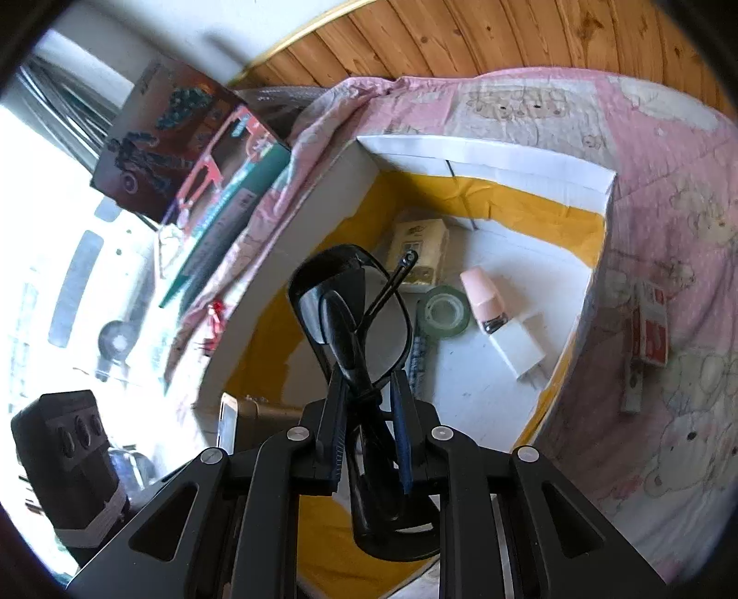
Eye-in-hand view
Input: What's the range from the camera to the surface at (x=529, y=338)?
Output: 0.19 m
Input: Can you tell if the surface at (x=153, y=208) is more than 2 m away from the camera?
Output: no
Input: Depth of the surface at (x=169, y=170) from the viewer?
Output: 0.60 m
Input: The surface at (x=285, y=314) is how far from the camera?
Output: 0.26 m
